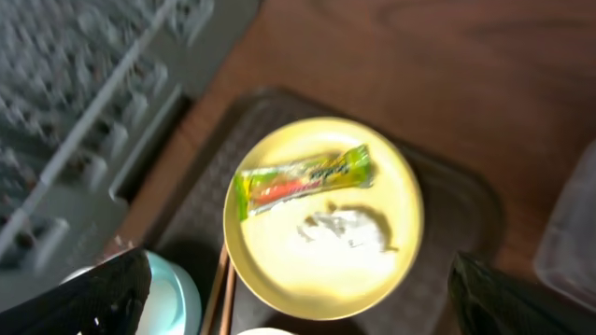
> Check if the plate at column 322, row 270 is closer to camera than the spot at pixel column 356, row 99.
Yes
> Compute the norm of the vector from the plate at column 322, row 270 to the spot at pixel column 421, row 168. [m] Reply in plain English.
The Euclidean distance from the plate at column 322, row 270 to the spot at pixel column 421, row 168 measures 0.134 meters.
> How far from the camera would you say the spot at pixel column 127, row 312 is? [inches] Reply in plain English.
The z-distance from the camera to the spot at pixel column 127, row 312 is 3.3 inches.
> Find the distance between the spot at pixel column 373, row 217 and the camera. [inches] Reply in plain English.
Relative to the camera, the spot at pixel column 373, row 217 sits at a depth of 11.0 inches.
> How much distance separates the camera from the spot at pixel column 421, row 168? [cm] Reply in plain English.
From where the picture was taken, the spot at pixel column 421, row 168 is about 28.9 centimeters away.
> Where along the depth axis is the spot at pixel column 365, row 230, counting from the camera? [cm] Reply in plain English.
From the viewpoint of this photo, the spot at pixel column 365, row 230 is 26.5 centimeters away.
